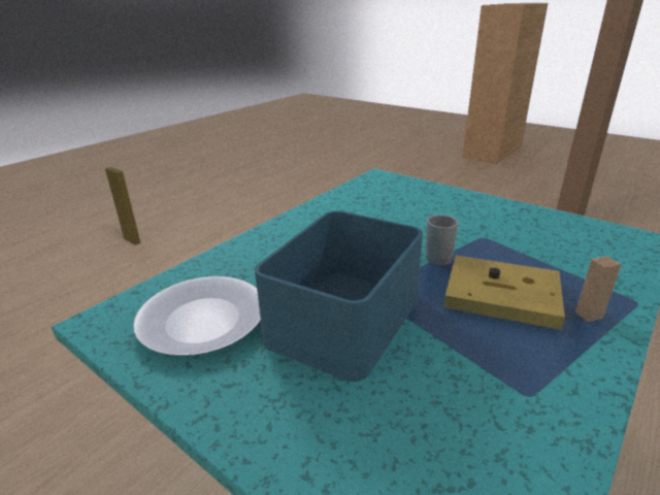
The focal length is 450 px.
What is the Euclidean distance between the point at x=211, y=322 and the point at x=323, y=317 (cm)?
25.6
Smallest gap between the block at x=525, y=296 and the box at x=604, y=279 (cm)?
2.6
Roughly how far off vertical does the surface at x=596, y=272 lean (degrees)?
0
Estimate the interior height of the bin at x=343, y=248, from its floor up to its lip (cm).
13.7
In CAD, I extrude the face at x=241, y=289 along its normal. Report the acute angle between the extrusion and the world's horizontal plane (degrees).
67
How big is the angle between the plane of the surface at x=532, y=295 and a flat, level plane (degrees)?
0
